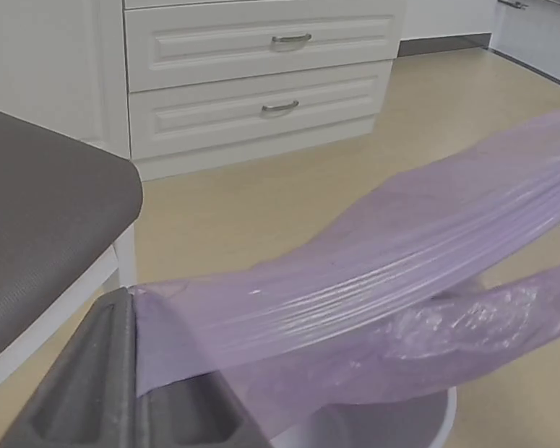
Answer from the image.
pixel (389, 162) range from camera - 1.161 m
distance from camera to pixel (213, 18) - 0.696 m
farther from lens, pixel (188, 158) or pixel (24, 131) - pixel (188, 158)
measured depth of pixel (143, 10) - 0.605 m
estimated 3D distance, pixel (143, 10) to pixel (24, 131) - 0.466 m
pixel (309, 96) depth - 0.998 m
